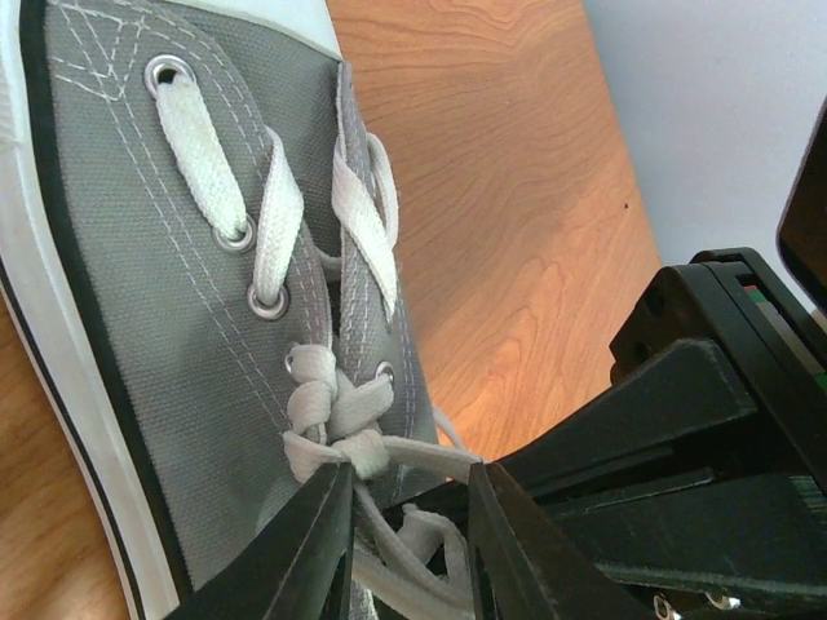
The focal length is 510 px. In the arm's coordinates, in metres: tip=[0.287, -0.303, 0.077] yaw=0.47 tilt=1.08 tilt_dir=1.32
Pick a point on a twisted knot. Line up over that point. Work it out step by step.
Twisted knot: at (334, 413)
Where the gripper would land: (292, 488)
Error right in the image ~ -0.007 m, ignoring height (the point only appears right of the landing spot because of the viewpoint)
Error up in the image ~ 0.015 m
Image right, in the arm's axes = (cos(yaw), sin(yaw)) = (cos(0.47), sin(0.47)) = (0.892, 0.453)
Image up, in the arm's axes = (-sin(yaw), cos(yaw)) = (-0.453, 0.892)
Move = error right * image right + error up * image up = -0.007 * (0.892, 0.453) + 0.015 * (-0.453, 0.892) = (-0.013, 0.010) m
Target = tip + move = (0.287, -0.303) + (-0.013, 0.010) = (0.274, -0.293) m
Distance to move = sqrt((-0.013)**2 + 0.010**2) = 0.016 m
Lined up already (within 0.02 m)? 0.016 < 0.02, so yes
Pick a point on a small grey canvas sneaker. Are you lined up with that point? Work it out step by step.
Small grey canvas sneaker: at (199, 222)
Where the gripper would land: (292, 488)
Error right in the image ~ -0.032 m
Error up in the image ~ 0.054 m
Image right, in the arm's axes = (cos(yaw), sin(yaw)) = (cos(0.47), sin(0.47)) = (0.892, 0.453)
Image up, in the arm's axes = (-sin(yaw), cos(yaw)) = (-0.453, 0.892)
Move = error right * image right + error up * image up = -0.032 * (0.892, 0.453) + 0.054 * (-0.453, 0.892) = (-0.053, 0.034) m
Target = tip + move = (0.287, -0.303) + (-0.053, 0.034) = (0.234, -0.269) m
Distance to move = sqrt((-0.053)**2 + 0.034**2) = 0.063 m
Lined up (within 0.02 m)? 0.063 >= 0.02, so no
